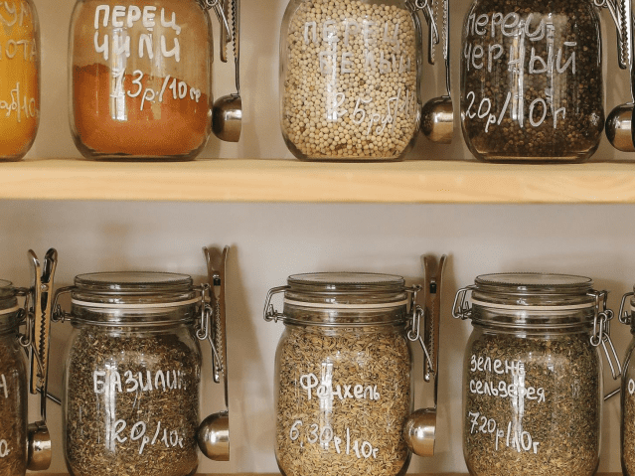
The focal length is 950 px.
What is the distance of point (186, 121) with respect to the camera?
0.91 metres

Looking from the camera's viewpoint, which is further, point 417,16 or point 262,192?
point 417,16

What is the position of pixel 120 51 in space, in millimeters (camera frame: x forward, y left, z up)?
(894, 185, 176)

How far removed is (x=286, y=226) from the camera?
108 centimetres

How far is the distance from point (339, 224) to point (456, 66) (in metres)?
0.22

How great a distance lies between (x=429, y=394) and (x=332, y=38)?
1.41 ft

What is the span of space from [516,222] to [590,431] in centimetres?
25

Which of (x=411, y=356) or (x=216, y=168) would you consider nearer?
(x=216, y=168)

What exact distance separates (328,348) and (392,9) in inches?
13.4

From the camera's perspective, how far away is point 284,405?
3.19ft

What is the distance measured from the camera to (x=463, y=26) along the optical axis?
0.95 metres

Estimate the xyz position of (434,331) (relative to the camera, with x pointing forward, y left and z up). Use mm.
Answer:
(1050, -130, -103)

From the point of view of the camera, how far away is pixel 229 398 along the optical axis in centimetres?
110

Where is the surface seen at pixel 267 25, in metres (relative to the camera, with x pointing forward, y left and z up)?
(1.05, 0.06, 0.24)

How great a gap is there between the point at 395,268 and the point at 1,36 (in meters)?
0.48

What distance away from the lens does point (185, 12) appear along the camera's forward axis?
92cm

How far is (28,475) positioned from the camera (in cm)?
107

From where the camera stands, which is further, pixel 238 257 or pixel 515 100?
pixel 238 257

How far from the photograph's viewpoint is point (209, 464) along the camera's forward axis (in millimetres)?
1094

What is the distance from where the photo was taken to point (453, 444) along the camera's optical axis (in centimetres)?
109

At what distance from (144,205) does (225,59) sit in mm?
189
